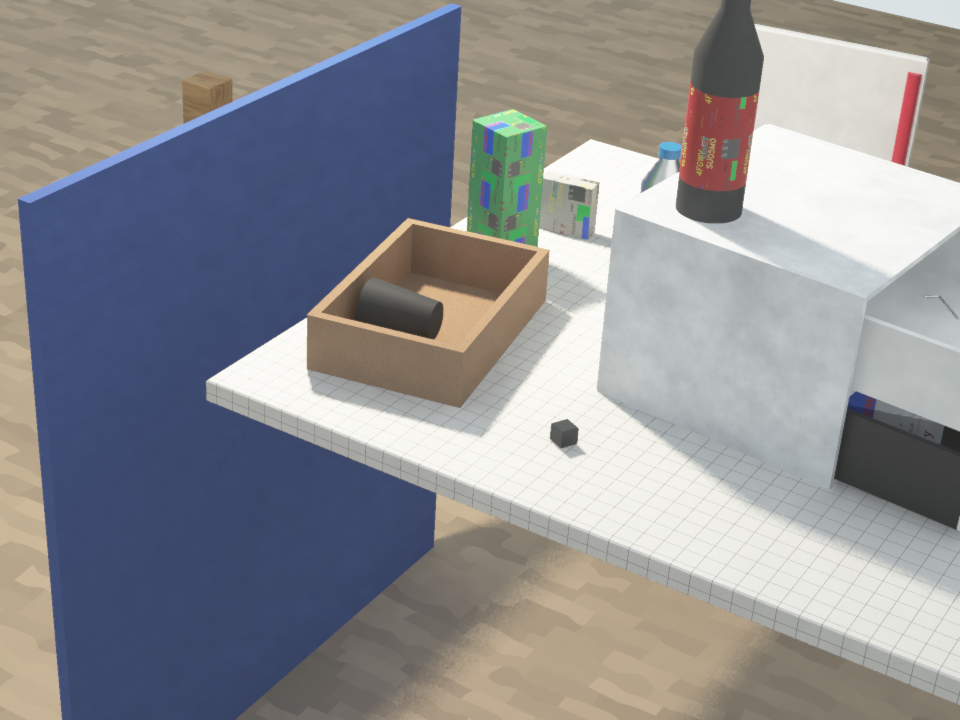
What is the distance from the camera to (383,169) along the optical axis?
2.761m

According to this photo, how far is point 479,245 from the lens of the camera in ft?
7.437

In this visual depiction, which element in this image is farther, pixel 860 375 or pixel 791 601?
pixel 860 375

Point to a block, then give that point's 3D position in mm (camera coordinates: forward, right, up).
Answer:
[564,433], at (1963, 95, -83)

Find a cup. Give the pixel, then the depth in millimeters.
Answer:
(399, 309), 2123 millimeters

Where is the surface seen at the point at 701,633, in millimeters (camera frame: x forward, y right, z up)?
(3163, 403, -498)

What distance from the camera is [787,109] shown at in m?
3.554

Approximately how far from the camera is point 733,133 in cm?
189.7

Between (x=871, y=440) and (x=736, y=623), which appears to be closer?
(x=871, y=440)

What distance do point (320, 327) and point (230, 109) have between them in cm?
46.7

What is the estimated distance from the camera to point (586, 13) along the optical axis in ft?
20.205

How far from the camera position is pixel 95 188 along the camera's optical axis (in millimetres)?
2182

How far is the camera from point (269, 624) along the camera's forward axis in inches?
114.04

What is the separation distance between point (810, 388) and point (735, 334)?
4.06 inches

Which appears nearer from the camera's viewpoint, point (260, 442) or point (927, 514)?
point (927, 514)

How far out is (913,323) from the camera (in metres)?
2.012

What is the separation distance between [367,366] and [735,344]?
43.7cm

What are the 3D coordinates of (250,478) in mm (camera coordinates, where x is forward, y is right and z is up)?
(2705, -357, -184)

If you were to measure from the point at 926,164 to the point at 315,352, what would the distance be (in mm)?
3455
